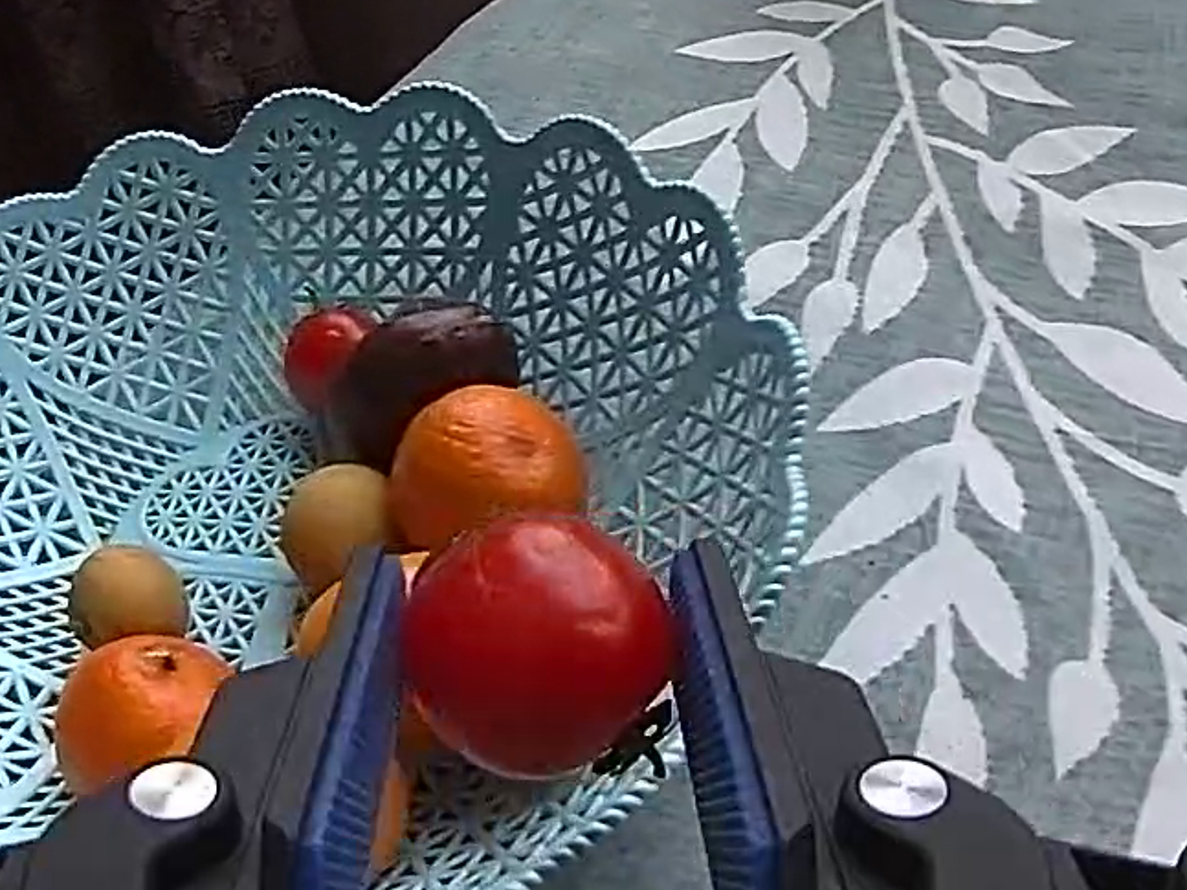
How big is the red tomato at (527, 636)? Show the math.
Real size ≈ 2.7 cm
Endpoints: (452, 546), (614, 740)
Size in the image = √((614 − 452)² + (740 − 546)²) = 253 px
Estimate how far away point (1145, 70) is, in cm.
29.0
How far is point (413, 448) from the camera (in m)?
0.22
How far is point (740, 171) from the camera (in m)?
0.30
